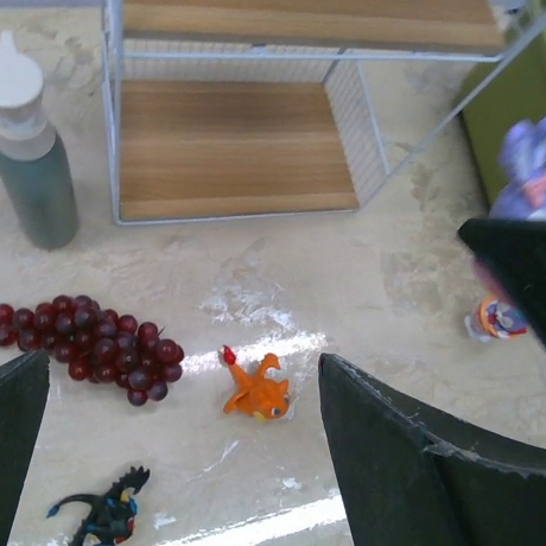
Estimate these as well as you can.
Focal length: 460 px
**Question:** tool tip to the orange creature, distance please
(Unit: m)
**Answer:** approximately 0.298 m

**Question:** Say how far the tool tip is from the grey-green bottle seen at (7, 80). (Unit: m)
**Answer:** approximately 0.269 m

**Question:** What left-right shift would put the TCP in line with the small figurine seen at (108, 522) (m)?
**Answer:** left by 0.072 m

